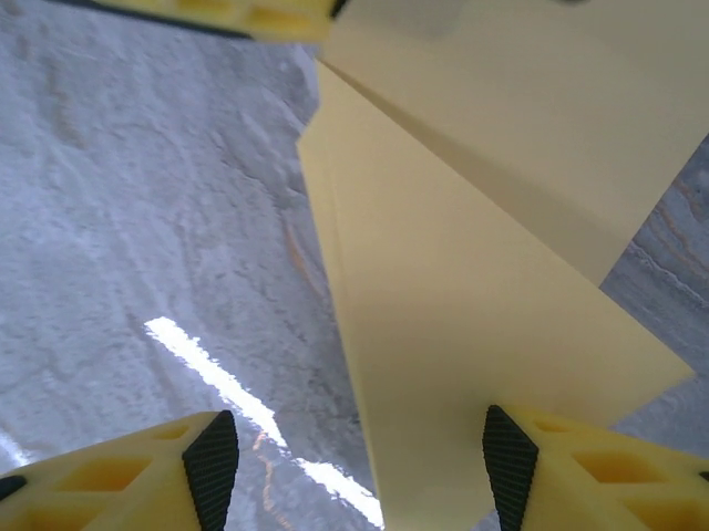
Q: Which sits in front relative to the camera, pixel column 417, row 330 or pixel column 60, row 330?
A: pixel column 417, row 330
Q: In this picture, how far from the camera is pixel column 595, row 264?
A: 11.7 cm
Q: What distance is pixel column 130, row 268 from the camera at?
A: 13.9 cm
